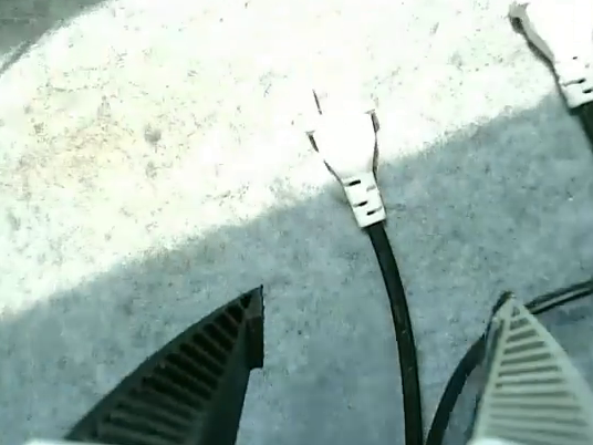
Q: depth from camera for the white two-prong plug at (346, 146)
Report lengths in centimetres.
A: That's 17.3 cm.
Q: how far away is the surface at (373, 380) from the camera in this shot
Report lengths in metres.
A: Approximately 0.166 m.
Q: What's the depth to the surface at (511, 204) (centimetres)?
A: It's 16.4 cm away.
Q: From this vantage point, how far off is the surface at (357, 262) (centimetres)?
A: About 16.9 cm.
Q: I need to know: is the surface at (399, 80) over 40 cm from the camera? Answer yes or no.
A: No.
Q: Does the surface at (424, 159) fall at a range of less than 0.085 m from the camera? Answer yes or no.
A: No.
